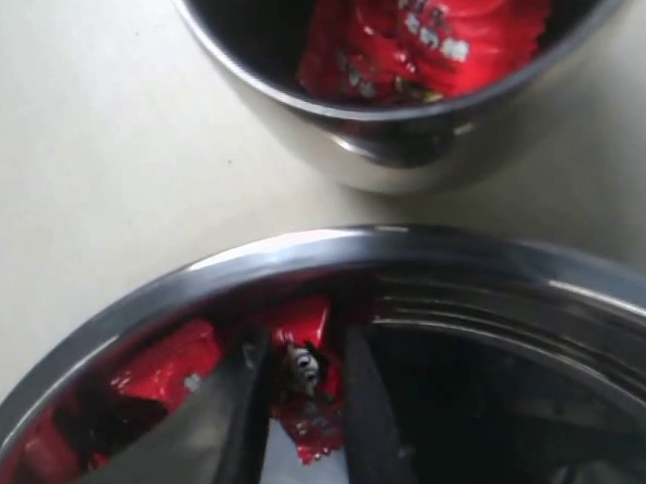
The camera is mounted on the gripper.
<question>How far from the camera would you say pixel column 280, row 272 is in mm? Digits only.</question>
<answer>109</answer>
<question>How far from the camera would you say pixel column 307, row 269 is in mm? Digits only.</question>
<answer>109</answer>
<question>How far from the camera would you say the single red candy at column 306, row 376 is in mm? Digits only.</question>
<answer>112</answer>
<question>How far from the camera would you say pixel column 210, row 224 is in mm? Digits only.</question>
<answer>150</answer>
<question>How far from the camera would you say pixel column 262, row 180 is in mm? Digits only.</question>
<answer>147</answer>
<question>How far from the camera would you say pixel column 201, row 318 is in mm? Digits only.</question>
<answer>118</answer>
